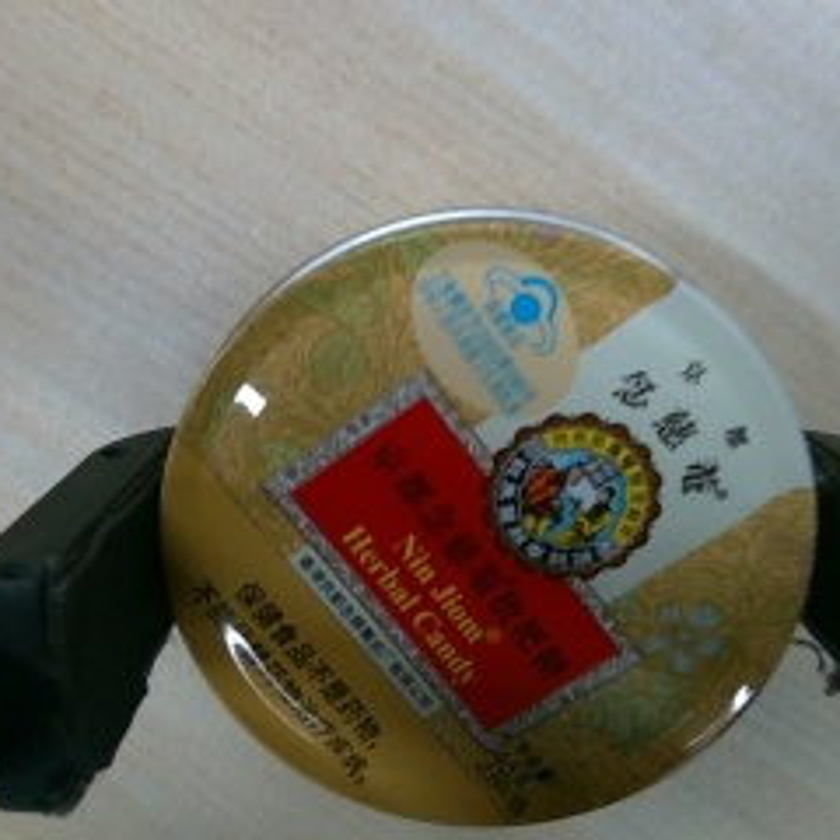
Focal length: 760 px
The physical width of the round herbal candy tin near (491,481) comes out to 2.3 in.
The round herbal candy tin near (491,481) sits 2.7 in from the camera.
